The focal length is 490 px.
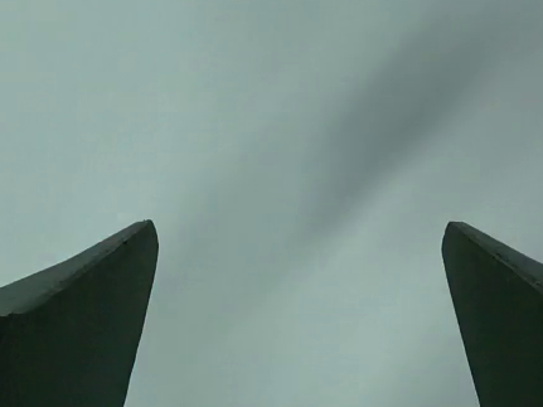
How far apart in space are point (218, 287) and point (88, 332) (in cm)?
22.9

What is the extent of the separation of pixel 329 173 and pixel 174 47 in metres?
0.122

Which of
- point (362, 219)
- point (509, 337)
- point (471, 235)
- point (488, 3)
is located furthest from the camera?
point (362, 219)

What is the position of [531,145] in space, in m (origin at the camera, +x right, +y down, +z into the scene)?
(0.150, -0.033, 0.272)

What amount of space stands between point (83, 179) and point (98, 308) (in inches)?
9.53

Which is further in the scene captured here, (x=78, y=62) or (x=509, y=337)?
(x=78, y=62)

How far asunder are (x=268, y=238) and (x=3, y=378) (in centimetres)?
24.2

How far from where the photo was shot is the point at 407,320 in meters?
0.313

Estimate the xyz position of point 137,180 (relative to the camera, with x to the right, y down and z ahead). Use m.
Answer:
(-0.086, -0.015, 0.327)

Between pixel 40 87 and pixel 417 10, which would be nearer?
pixel 417 10

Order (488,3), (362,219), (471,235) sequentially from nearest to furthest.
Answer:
(471,235)
(488,3)
(362,219)

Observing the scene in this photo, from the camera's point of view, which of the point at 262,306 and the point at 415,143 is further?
the point at 262,306

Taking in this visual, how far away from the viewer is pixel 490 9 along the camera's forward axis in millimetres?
259

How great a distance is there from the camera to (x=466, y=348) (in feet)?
0.435

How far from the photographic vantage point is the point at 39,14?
31.3cm

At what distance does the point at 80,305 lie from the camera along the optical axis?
0.103 metres

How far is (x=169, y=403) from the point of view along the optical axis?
0.366 meters

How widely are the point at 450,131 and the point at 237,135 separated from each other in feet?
0.419

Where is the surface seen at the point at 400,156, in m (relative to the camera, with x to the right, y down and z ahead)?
(0.077, -0.028, 0.289)

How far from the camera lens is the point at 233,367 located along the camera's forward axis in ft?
1.140

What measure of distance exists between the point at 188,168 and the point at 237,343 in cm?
12.3

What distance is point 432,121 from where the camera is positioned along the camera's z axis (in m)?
0.280

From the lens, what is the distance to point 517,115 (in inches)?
10.61
